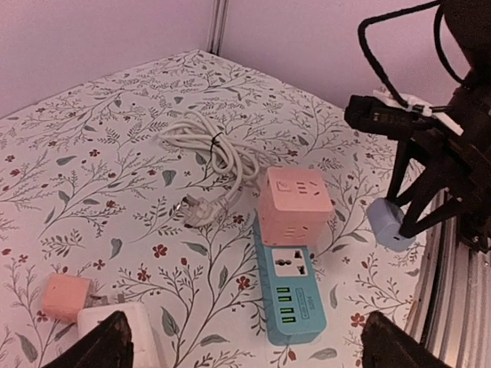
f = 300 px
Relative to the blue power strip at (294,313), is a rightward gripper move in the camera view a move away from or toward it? toward
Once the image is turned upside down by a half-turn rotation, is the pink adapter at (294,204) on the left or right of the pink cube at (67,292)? left
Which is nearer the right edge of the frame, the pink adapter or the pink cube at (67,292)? the pink adapter
